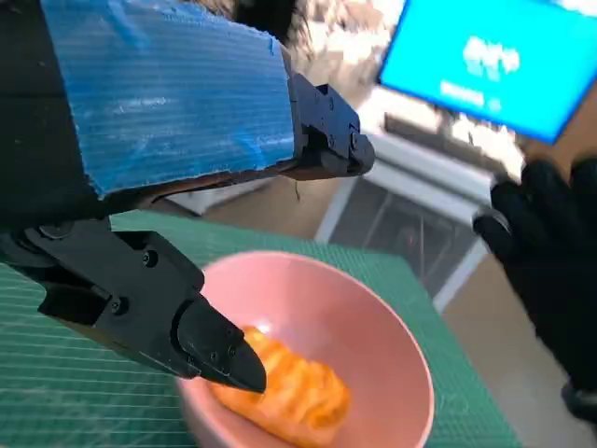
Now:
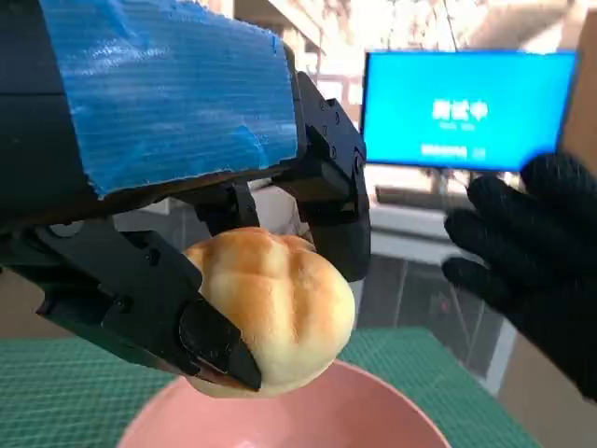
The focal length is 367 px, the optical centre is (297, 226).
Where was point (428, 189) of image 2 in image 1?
[434, 127]
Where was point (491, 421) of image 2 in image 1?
[440, 340]
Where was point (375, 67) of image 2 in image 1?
out of view
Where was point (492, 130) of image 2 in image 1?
[515, 85]
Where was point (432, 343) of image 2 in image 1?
[407, 273]
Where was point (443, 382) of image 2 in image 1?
[410, 305]
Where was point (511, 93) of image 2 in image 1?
[549, 51]
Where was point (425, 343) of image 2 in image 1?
[402, 271]
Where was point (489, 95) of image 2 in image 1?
[526, 47]
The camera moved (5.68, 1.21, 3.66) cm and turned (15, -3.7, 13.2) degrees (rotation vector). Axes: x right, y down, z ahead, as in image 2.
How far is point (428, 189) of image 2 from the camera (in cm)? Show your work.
Same point in image 1: (434, 127)
Lens distortion: small
Corrected for the turn = (434, 127) rotated by (-15, 3.7, -13.2) degrees = (440, 193)
Parallax in x = 440 - 428 = 12 px
Pixels from centre = 440 - 297 = 143 px
Depth = (focal length * move right - pixels from centre * move ahead) / parallax = (367 * 5.68 - 143 * 3.66) / 12 = (2084.56 - 523.38) / 12 = 1561.18 / 12 = 130.1 cm
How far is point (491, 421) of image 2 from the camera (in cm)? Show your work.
Same point in image 1: (440, 340)
Lens distortion: small
Corrected for the turn = (440, 340) rotated by (-15, 3.7, -13.2) degrees = (525, 416)
Parallax in x = 525 - 491 = 34 px
Pixels from centre = 525 - 297 = 228 px
Depth = (focal length * move right - pixels from centre * move ahead) / parallax = (367 * 5.68 - 228 * 3.66) / 34 = (2084.56 - 834.48) / 34 = 1250.08 / 34 = 36.8 cm
